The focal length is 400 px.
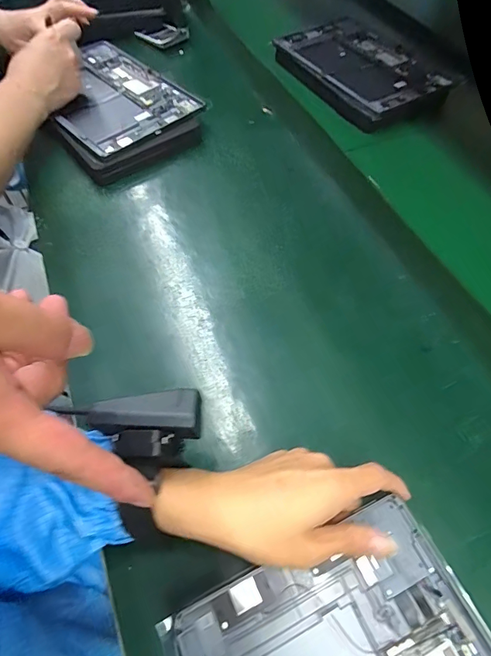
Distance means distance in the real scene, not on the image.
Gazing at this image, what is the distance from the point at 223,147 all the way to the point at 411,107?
263 millimetres

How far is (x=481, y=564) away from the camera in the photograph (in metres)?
0.278

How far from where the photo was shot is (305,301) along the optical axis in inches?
15.72

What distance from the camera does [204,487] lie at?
0.246 metres

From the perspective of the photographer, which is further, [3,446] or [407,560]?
[407,560]

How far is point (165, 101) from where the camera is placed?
55.2 centimetres

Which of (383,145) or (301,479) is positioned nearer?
(301,479)

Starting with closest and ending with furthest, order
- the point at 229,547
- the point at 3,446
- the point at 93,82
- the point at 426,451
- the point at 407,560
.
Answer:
1. the point at 3,446
2. the point at 229,547
3. the point at 407,560
4. the point at 426,451
5. the point at 93,82

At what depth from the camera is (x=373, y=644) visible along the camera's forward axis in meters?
0.238

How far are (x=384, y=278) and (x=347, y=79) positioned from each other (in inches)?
14.43

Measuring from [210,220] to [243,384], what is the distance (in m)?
0.208

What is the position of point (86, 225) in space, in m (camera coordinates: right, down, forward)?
(-0.183, -0.118, 0.463)

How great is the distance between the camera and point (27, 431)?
0.172 metres

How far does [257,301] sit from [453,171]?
0.328 m

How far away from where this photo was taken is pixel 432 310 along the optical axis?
0.386m

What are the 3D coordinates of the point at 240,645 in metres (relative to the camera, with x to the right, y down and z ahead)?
(-0.003, 0.191, 0.241)

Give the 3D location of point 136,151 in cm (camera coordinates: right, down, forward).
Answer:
(-13.7, -22.0, 50.3)

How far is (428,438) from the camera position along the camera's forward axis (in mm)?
324

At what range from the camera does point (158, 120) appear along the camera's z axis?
0.527m

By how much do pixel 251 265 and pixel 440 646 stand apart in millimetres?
333

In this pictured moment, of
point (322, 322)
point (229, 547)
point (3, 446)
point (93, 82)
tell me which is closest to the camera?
point (3, 446)

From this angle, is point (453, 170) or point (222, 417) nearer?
point (222, 417)

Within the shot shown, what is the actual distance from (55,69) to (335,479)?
0.570m
